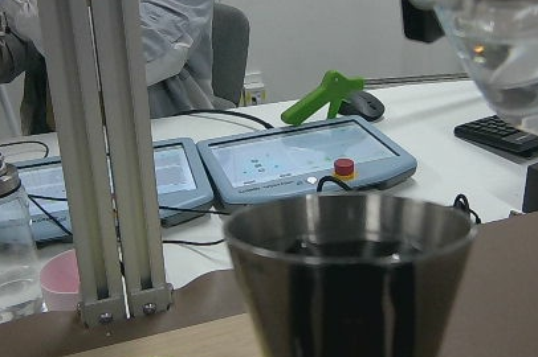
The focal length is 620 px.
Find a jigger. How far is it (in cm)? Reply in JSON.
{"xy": [350, 277], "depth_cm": 11.9}
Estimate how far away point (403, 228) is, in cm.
16.3
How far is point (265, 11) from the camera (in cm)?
253.5
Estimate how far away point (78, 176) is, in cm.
43.3
